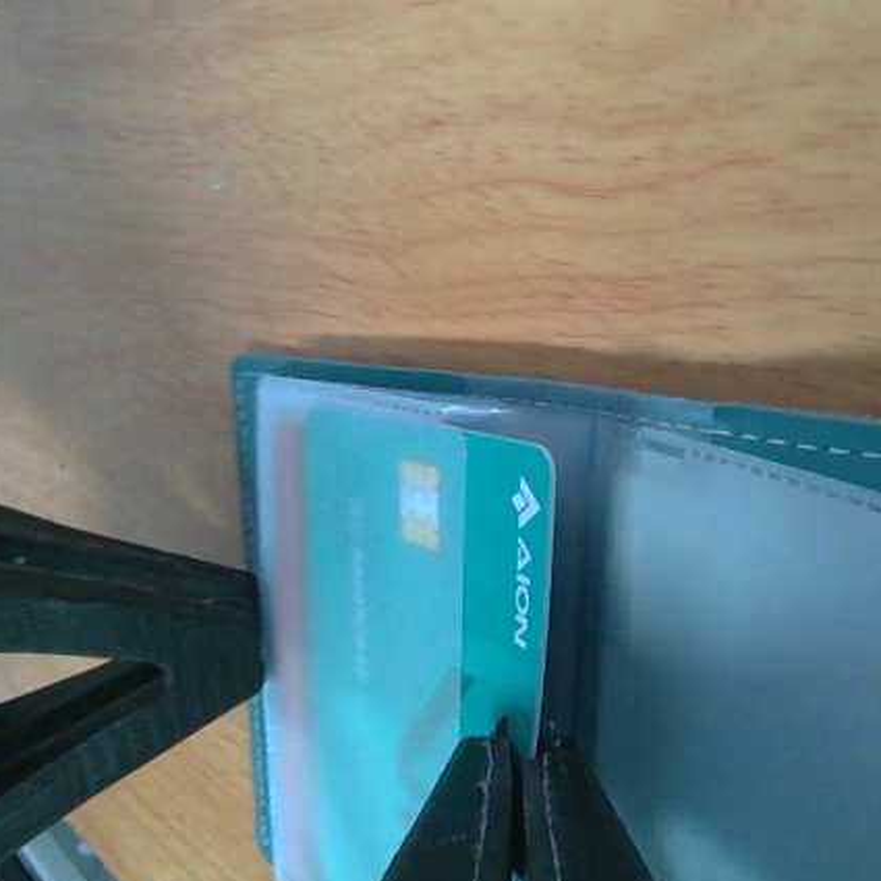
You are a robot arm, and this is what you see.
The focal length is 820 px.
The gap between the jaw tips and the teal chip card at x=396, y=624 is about 0.027 m.
